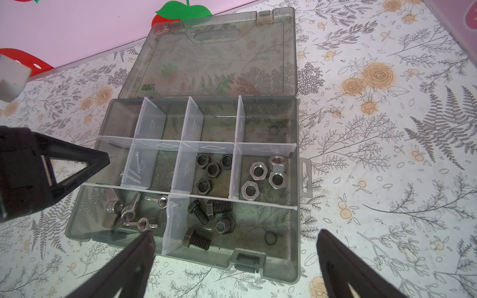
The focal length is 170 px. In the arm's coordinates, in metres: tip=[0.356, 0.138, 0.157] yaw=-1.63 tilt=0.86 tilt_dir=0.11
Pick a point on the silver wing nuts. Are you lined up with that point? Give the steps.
Silver wing nuts: pixel (123, 211)
Where the gripper would land if lowered vertically: (256, 227)
Error right in the picture ~ -0.191 m
Error up in the picture ~ 0.017 m
Picture right, in the arm's axes = (cos(yaw), sin(yaw)) = (cos(-1.63), sin(-1.63)) = (-0.059, -0.998)
Picture up, in the arm's axes = (-sin(yaw), cos(yaw)) = (0.998, -0.059)
Move = error right * picture right + error up * picture up = -0.191 * (-0.059, -0.998) + 0.017 * (0.998, -0.059) = (0.028, 0.190) m
Goal = tip + move = (0.356, 0.138) + (0.028, 0.190) = (0.384, 0.328) m
Length of the move = sqrt(0.028**2 + 0.190**2) = 0.192 m
Lined up (within 0.02 m)? 0.192 >= 0.02, so no
